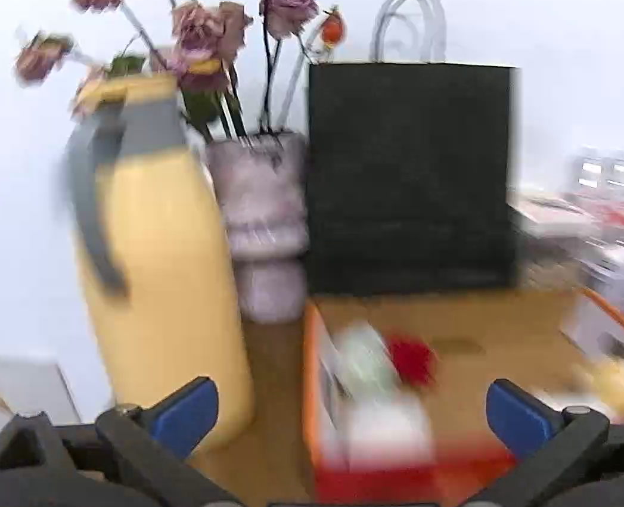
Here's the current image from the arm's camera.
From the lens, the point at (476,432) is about 0.34 metres away.
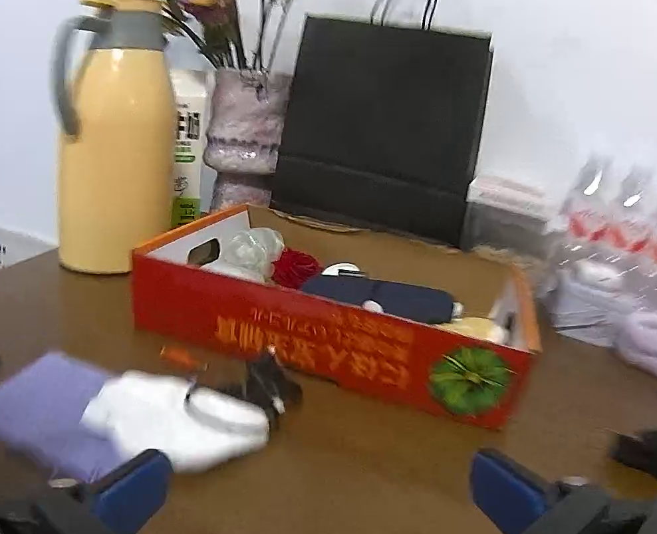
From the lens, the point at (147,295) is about 0.38 metres away.
